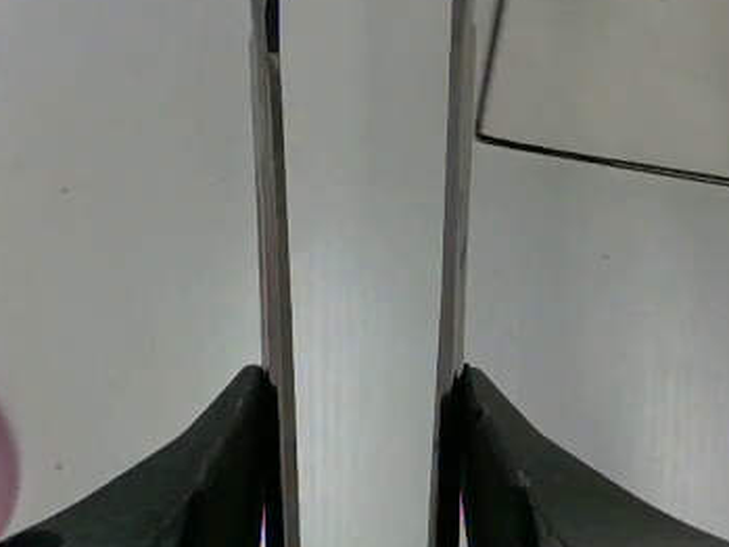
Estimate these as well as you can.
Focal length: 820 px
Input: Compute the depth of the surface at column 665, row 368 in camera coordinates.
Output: Estimated at 32.6 centimetres.
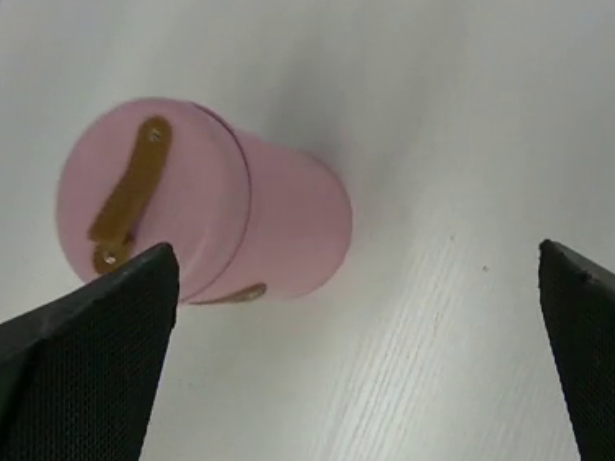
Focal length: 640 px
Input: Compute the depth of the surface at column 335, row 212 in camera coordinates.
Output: Estimated at 42.2 centimetres.
